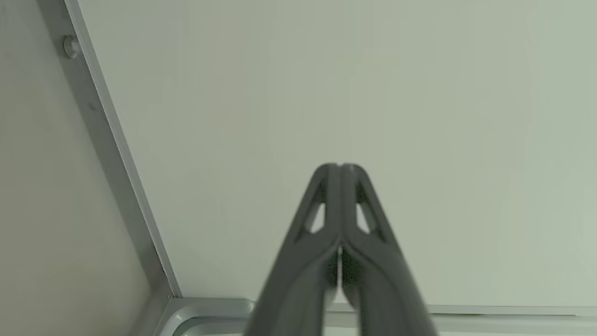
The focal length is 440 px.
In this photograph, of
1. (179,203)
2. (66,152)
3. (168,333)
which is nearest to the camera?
(66,152)

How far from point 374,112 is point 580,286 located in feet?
1.802

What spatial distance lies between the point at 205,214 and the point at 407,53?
46.9 cm

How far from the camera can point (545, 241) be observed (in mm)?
746

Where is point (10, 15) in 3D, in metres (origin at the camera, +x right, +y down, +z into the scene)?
(-0.401, -0.213, 0.611)

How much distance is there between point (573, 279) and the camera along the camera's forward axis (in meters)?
0.790

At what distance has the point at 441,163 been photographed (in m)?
0.688

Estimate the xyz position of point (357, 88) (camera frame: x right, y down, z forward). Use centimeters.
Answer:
(8.9, -12.0, 63.8)

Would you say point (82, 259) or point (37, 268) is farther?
point (82, 259)

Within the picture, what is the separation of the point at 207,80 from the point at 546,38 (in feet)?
1.594

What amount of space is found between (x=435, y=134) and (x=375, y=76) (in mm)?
135

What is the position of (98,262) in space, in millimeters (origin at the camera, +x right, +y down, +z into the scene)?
(-360, 172, 813)

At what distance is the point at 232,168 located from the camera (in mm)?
758

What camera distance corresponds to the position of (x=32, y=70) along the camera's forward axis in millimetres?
655

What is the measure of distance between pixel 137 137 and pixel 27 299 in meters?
0.289

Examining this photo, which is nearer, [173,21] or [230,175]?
[173,21]

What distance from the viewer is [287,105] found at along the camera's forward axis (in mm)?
672

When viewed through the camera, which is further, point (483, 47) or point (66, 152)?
point (66, 152)

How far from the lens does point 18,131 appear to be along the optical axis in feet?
2.076

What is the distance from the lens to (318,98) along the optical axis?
659 millimetres

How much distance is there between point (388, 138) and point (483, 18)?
8.77 inches

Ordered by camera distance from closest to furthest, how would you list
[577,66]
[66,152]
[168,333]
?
[577,66], [66,152], [168,333]

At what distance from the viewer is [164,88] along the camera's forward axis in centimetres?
68.8
